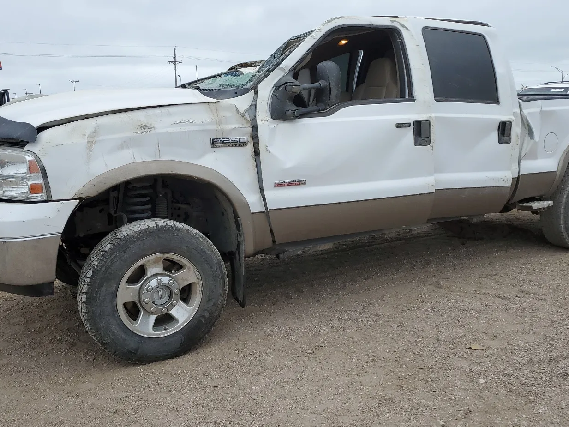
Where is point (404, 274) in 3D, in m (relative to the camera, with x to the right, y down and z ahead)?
(1.04, 0.53, 4.85)

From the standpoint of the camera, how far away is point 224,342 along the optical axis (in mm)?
3619

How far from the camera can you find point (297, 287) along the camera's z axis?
4.64 metres

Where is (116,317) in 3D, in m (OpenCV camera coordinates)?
(-0.94, 0.58, 3.20)

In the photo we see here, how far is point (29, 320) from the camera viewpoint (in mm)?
4138

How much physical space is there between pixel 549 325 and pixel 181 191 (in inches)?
102

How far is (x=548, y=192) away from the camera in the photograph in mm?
5115

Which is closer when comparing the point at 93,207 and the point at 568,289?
the point at 93,207

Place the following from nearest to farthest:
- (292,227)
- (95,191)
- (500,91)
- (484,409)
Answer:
(484,409)
(95,191)
(292,227)
(500,91)

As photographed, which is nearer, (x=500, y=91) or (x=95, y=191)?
(x=95, y=191)

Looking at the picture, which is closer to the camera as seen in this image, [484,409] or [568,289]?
[484,409]

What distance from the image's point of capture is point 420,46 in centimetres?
424

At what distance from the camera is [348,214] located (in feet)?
13.1

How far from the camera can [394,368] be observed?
10.4ft

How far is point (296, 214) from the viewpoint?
3.78 m

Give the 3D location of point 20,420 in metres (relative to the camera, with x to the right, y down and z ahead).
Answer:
(-1.30, 1.02, 2.83)

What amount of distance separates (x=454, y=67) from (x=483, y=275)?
1.75m

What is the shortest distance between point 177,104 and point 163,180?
0.52 meters

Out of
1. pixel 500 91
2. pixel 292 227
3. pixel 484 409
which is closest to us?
pixel 484 409

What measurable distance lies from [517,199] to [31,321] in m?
4.05

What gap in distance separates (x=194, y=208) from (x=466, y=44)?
256cm

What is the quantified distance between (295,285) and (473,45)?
8.05 feet

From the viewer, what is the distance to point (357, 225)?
13.4 ft
